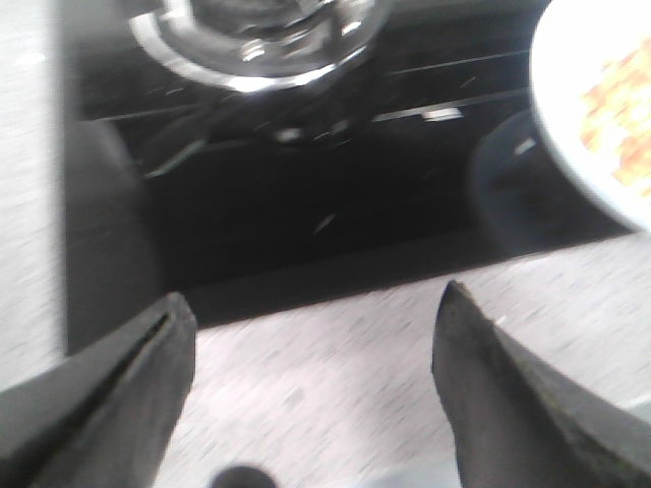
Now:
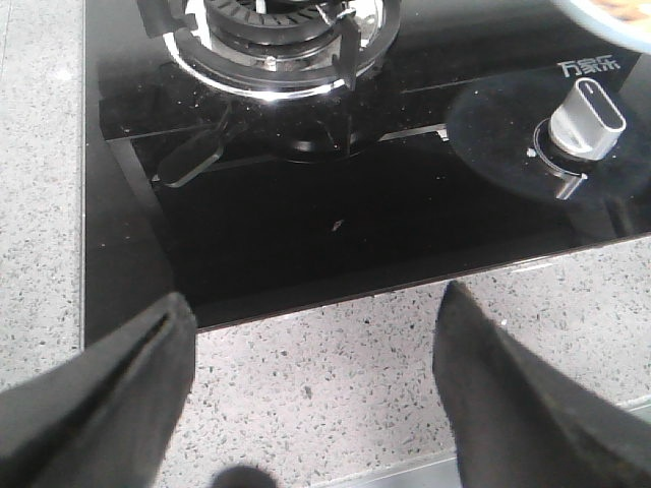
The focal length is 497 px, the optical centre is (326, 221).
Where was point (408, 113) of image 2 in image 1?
[400, 98]
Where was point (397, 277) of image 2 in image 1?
[391, 272]
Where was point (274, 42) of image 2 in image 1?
[257, 24]
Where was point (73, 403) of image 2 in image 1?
on the gripper
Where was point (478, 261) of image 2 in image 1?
[474, 255]
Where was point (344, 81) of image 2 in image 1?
[334, 66]
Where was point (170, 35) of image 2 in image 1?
[145, 16]
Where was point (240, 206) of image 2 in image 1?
[226, 199]
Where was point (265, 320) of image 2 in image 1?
[255, 319]
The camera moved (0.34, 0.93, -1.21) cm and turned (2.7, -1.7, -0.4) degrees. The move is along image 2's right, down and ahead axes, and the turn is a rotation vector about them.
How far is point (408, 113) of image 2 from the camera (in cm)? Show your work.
Same point in image 1: (400, 98)
Lens distortion: small
Without the rotation = (400, 98) rotated by (-2.7, 1.7, 0.4) degrees = (415, 123)
Shift in y = 123 - 113 = 10 px
Pixels from centre = 123 - 221 = -98 px
Depth = (focal length * move down - pixels from centre * move ahead) / shift = (497 * 0.93 - (-98) * (-1.21)) / 10 = (462.21 - 118.58) / 10 = 343.63 / 10 = 34.4 cm
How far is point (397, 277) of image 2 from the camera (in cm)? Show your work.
Same point in image 1: (391, 272)
Lens distortion: small
Without the rotation = (391, 272) rotated by (-2.7, 1.7, 0.4) degrees = (406, 297)
Shift in y = 297 - 277 = 20 px
Pixels from centre = 297 - 221 = 76 px
Depth = (focal length * move down - pixels from centre * move ahead) / shift = (497 * 0.93 - 76 * (-1.21)) / 20 = (462.21 - (-91.96)) / 20 = 554.17 / 20 = 27.7 cm
